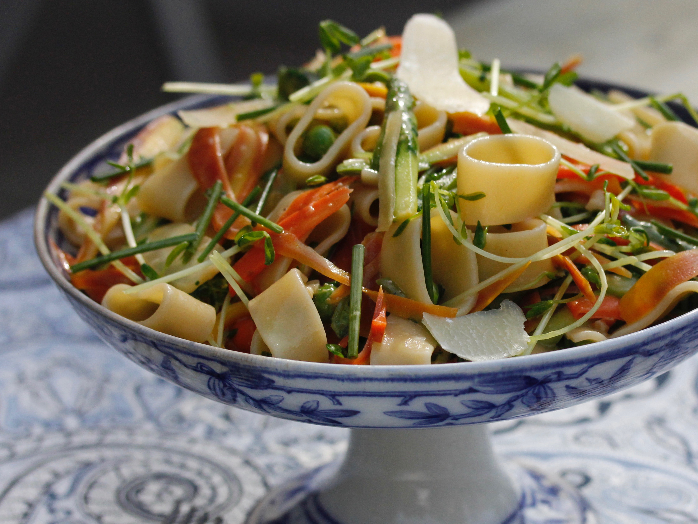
<question>how long the tube-shaped pasta ring seen at (163, 311) is?</question>
<answer>about 3.3 centimeters</answer>
<question>Report the point-to-point distance between the blue and white bowl seen at (395, 382) and the footed pedestal bowl seen at (413, 443).</question>
<answer>about 10.3 centimeters</answer>
